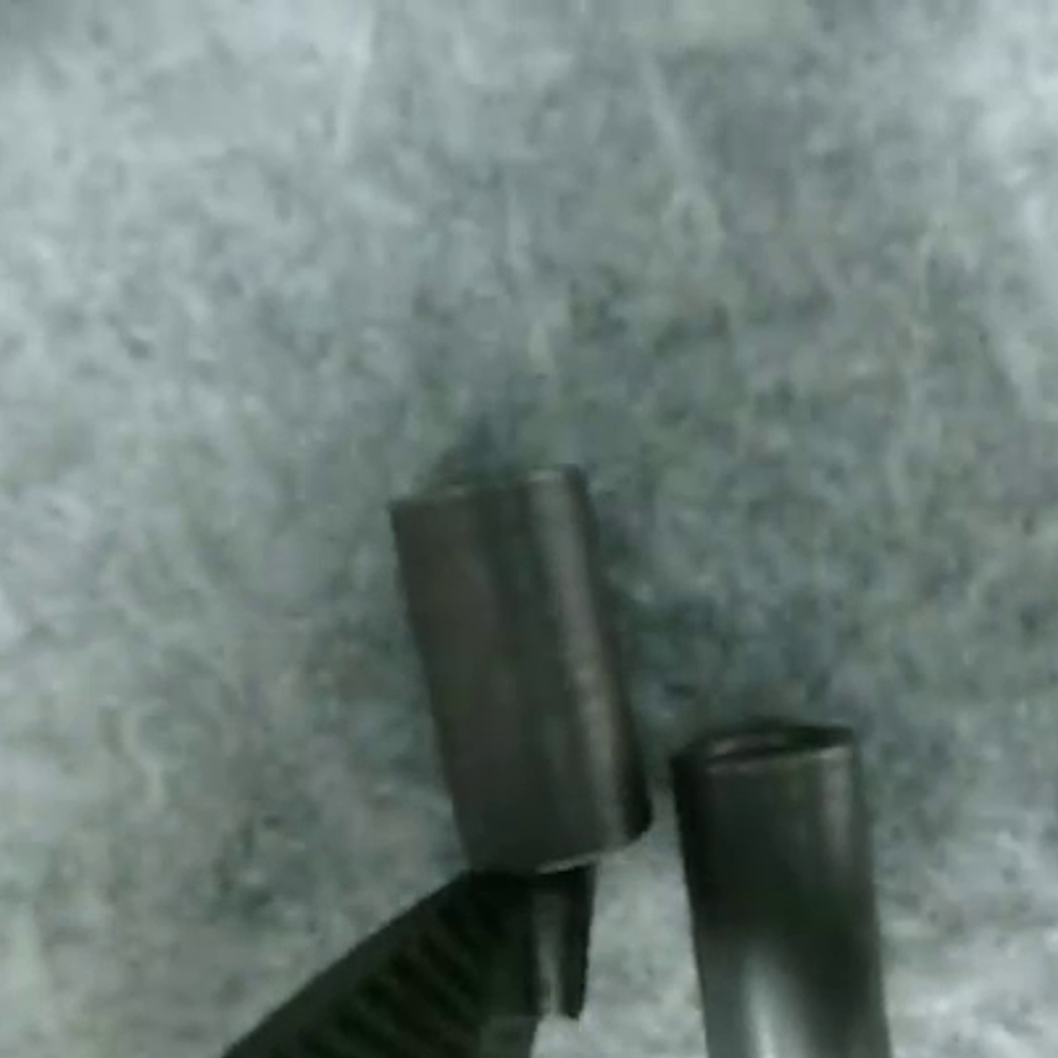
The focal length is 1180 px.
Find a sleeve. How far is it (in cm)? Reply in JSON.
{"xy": [780, 909], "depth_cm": 10.0}
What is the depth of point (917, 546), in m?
0.113
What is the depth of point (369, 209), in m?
0.105
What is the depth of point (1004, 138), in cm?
11.0
